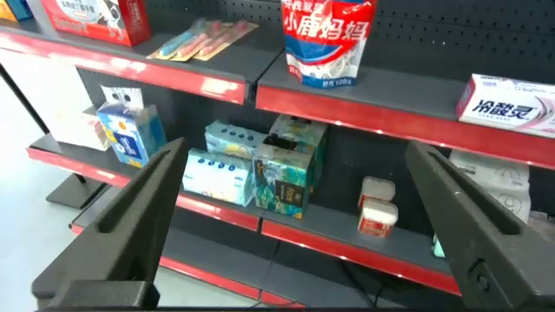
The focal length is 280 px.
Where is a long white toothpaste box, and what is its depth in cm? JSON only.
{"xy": [504, 103], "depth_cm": 37.6}
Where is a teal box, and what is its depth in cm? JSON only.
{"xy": [132, 124], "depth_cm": 80.7}
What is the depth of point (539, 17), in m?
0.549
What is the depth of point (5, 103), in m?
2.034
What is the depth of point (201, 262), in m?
1.130
